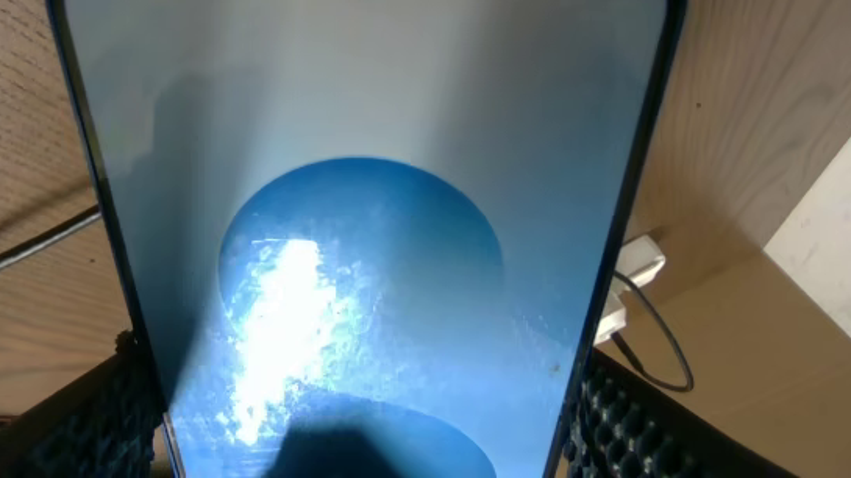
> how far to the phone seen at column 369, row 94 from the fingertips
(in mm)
I estimate 56 millimetres.
